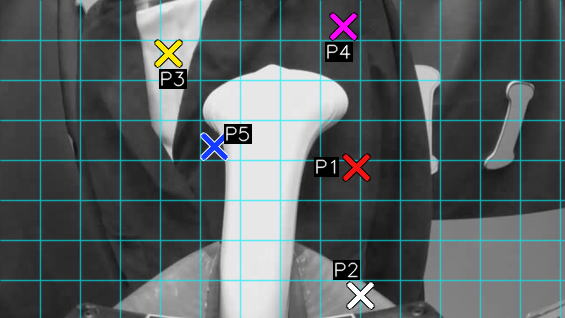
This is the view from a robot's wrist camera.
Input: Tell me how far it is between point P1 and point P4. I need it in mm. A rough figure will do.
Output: 140 mm
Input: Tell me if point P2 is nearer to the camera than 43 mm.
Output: no
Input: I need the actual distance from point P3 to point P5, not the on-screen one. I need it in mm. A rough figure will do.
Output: 126 mm
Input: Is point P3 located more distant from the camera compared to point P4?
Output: yes
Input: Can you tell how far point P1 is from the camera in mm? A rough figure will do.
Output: 231 mm
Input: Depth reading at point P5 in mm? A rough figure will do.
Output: 250 mm
